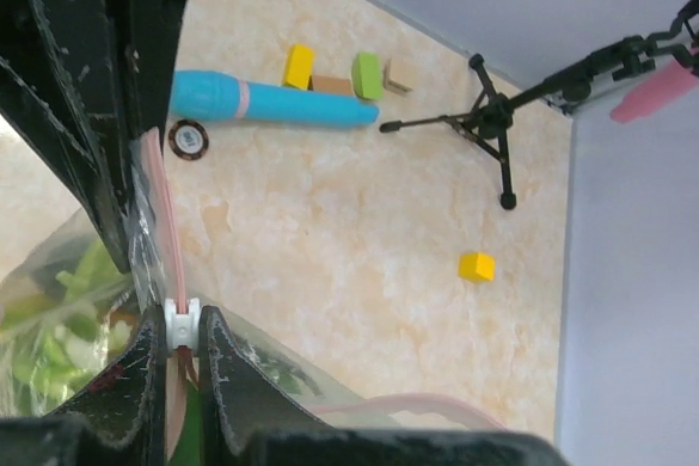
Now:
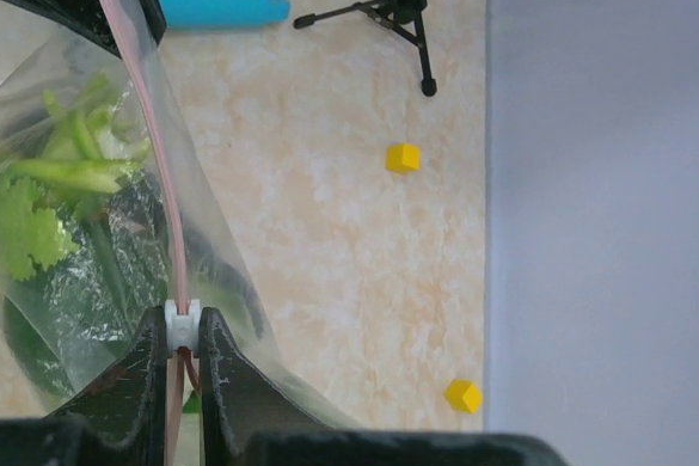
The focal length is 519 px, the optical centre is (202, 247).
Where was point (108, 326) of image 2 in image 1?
hidden
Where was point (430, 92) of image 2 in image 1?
[509, 206]
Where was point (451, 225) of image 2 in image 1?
[522, 341]
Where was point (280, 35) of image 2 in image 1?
[366, 137]
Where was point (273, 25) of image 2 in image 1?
[360, 127]
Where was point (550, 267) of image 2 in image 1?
[631, 402]
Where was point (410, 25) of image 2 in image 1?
[494, 141]
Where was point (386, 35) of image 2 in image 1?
[468, 147]
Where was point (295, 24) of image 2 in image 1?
[381, 128]
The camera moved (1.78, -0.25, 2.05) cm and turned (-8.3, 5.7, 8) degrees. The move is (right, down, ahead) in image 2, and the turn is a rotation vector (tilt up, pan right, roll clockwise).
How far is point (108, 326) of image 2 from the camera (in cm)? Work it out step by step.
Same point in image 1: hidden, so can't triangulate
Depth by eye ≈ 15.2 cm
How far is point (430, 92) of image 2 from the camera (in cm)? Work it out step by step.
Same point in image 1: (509, 206)
Lens distortion: small
Corrected for the turn = (509, 206) rotated by (8.3, -5.7, -8) degrees = (437, 95)
Parallax in x = 437 - 430 = 7 px, too small to triangulate
Depth by eye ≈ 61.0 cm
